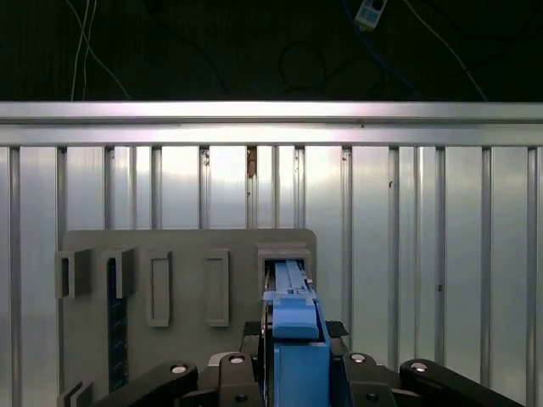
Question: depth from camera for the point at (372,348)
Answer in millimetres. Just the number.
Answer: 283

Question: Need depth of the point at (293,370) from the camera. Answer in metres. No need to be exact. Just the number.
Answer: 0.12

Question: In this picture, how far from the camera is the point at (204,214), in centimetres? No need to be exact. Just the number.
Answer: 28

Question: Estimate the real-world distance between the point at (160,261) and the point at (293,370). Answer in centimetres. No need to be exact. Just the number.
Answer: 17

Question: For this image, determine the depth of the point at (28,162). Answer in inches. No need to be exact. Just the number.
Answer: 11

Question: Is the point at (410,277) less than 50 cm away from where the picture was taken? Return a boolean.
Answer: True

